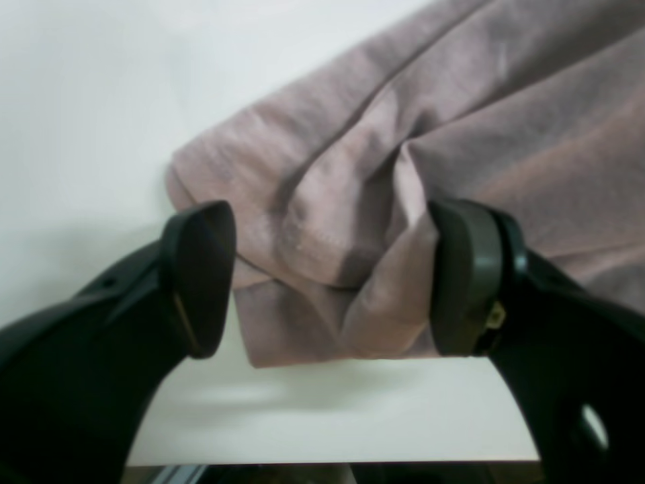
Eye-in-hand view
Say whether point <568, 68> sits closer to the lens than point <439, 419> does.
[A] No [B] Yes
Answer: [B]
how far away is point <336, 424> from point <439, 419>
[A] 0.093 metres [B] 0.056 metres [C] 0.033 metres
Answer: [B]
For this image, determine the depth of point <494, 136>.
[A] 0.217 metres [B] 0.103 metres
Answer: [B]
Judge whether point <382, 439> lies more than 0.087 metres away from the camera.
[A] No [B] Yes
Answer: [B]
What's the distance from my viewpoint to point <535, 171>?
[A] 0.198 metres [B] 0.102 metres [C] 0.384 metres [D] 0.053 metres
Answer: [B]
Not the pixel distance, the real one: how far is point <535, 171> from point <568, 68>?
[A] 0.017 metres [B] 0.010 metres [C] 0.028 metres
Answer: [C]
